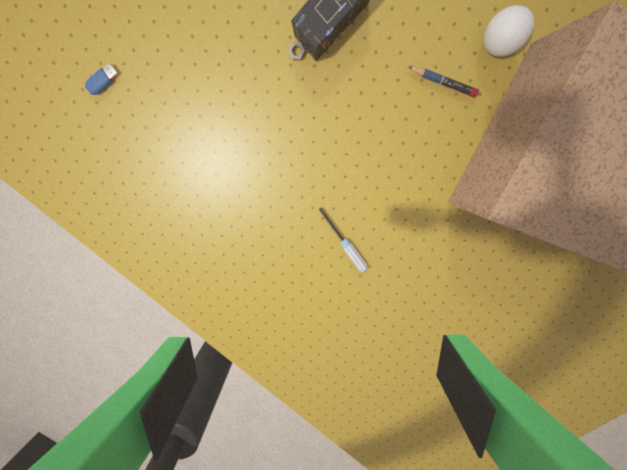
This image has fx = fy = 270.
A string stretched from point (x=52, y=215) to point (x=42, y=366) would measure 1.451 m.
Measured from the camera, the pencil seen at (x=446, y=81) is 0.322 m away.
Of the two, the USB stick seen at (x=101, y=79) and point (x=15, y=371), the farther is point (x=15, y=371).
